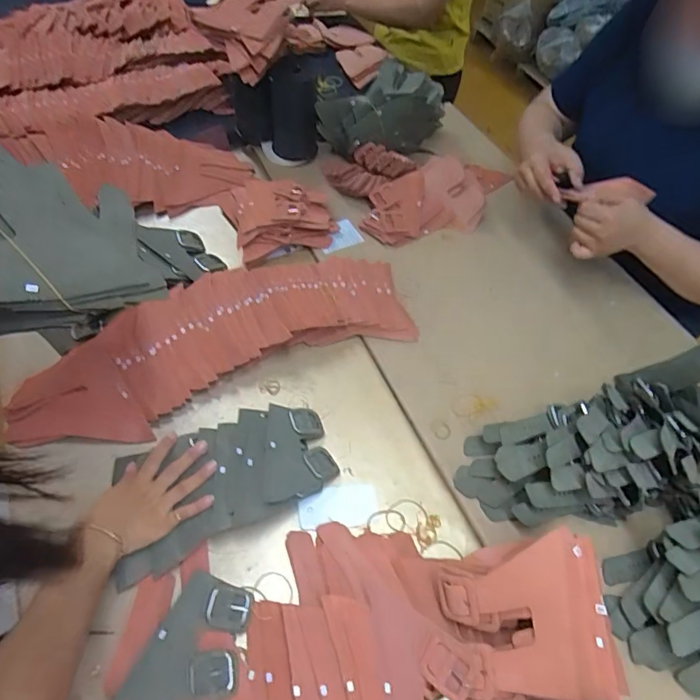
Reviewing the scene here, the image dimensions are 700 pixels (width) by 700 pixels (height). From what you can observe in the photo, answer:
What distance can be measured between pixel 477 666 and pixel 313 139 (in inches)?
35.84

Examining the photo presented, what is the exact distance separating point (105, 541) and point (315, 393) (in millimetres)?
333

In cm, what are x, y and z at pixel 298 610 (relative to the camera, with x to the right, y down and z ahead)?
(-5.7, 28.7, 52.7)

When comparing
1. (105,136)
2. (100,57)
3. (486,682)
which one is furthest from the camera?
(100,57)

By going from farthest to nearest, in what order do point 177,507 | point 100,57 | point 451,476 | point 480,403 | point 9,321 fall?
point 100,57 → point 480,403 → point 451,476 → point 177,507 → point 9,321

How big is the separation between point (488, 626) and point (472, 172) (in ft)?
2.822

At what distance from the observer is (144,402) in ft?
2.203

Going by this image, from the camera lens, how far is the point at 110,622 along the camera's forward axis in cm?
53.4

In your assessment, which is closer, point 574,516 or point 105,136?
point 574,516

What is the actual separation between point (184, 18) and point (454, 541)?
1.298m

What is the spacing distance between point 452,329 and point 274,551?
1.443 ft

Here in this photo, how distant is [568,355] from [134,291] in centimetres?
65.6

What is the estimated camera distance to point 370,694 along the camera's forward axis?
47.2cm

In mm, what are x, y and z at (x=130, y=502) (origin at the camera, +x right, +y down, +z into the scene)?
(-261, 181, 570)

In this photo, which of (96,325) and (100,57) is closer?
(96,325)

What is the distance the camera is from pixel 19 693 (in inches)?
13.86

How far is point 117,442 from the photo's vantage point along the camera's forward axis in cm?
65.7

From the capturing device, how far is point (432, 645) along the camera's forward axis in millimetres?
483

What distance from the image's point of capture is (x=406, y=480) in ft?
2.146

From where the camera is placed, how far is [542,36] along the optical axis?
7.799ft

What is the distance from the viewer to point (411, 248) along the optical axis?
2.937ft

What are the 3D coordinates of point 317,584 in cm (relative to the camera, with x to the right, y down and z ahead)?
(-3.9, 28.0, 56.9)

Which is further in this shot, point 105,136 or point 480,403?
point 105,136
